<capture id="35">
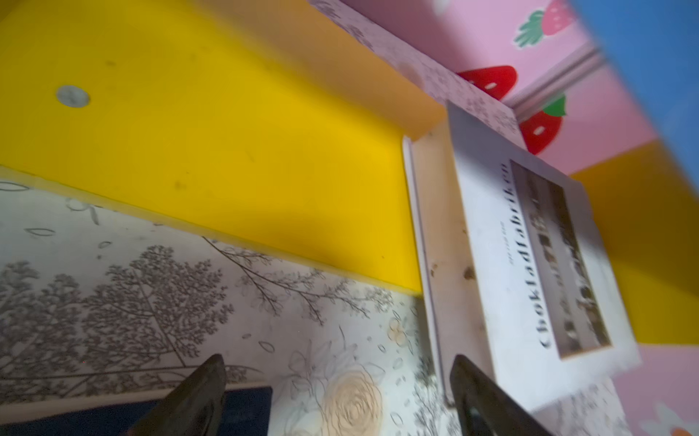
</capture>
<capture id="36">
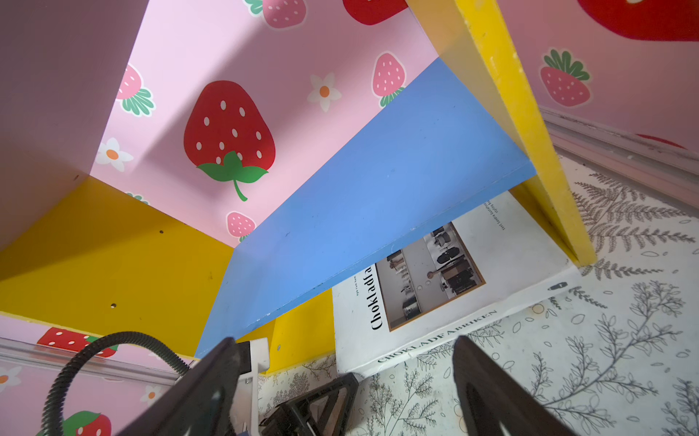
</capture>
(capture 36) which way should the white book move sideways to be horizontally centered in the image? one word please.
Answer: left
